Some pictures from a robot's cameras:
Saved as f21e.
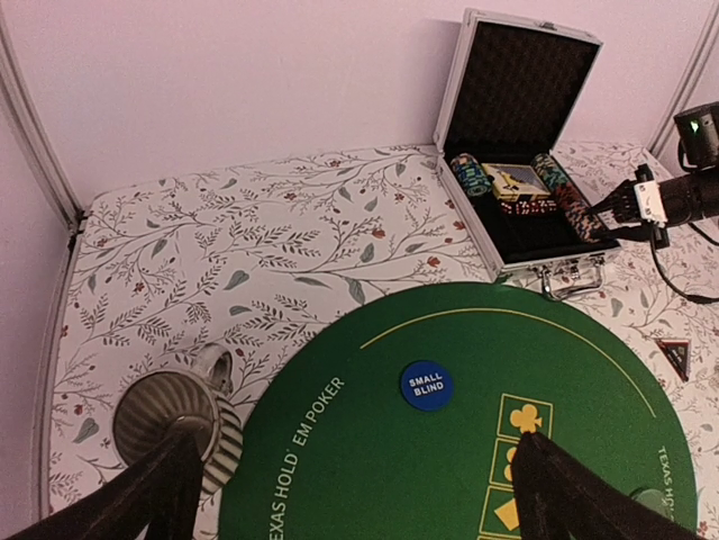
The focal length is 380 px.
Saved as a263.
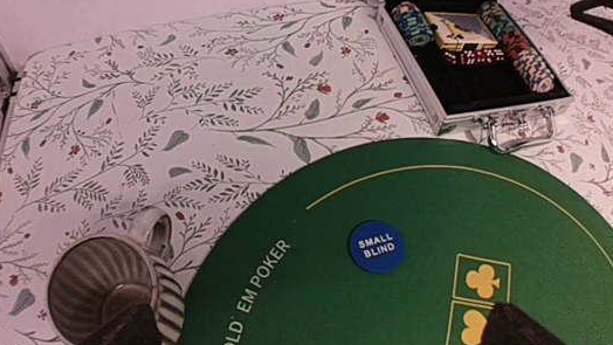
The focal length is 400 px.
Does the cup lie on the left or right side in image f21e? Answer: left
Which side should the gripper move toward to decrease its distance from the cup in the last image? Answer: left
